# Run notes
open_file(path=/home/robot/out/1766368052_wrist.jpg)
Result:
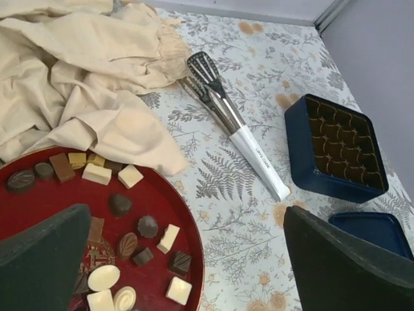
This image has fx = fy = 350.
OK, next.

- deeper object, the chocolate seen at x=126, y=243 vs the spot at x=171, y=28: The spot at x=171, y=28.
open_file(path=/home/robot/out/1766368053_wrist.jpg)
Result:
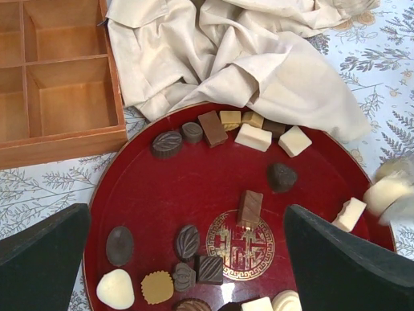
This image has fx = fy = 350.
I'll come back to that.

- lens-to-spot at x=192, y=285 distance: 31 cm.
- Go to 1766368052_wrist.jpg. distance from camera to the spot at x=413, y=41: 81 cm.
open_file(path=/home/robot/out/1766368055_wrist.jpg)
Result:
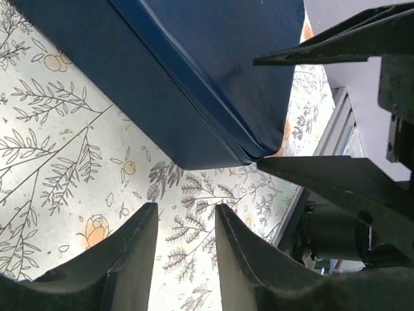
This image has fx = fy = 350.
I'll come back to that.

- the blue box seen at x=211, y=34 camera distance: 19 cm.
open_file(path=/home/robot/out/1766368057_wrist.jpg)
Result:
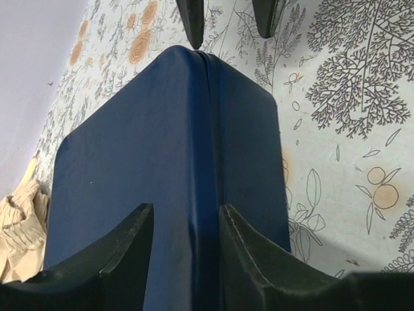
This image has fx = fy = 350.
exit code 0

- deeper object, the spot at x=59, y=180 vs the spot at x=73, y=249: The spot at x=59, y=180.
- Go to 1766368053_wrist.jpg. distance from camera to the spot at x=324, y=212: 37 cm.
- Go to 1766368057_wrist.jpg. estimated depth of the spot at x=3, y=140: 54 cm.
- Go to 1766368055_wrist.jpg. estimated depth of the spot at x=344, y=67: 60 cm.
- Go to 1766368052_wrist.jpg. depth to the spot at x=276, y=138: 68 cm.
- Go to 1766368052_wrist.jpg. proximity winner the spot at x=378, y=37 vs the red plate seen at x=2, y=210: The red plate seen at x=2, y=210.
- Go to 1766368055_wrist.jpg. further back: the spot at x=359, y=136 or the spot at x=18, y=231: The spot at x=359, y=136.
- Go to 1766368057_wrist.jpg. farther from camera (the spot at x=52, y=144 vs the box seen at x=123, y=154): The spot at x=52, y=144.
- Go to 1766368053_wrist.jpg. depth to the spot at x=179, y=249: 32 cm.
